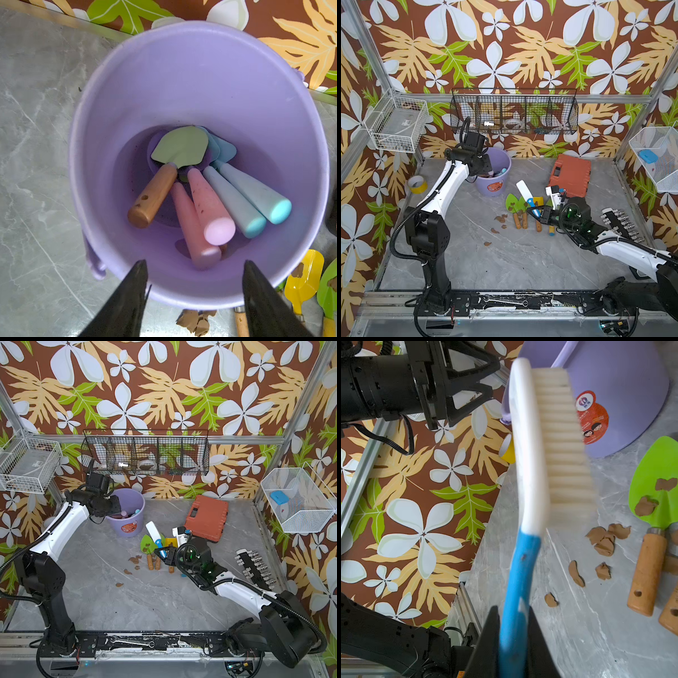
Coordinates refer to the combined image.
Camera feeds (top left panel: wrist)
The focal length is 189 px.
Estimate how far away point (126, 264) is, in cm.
12.2
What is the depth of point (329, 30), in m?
0.297
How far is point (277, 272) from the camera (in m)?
0.143
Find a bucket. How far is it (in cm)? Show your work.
Position in the image: (100, 116)
Edge pixels: (167, 25), (230, 308)
Span in the image = sqrt((230 - 167)^2 + (308 - 25)^2) = 290 px
Real span ≈ 20.1 cm
Depth = focal length * real span / span in the image = 189 * 20.1 / 290 = 13.1 cm
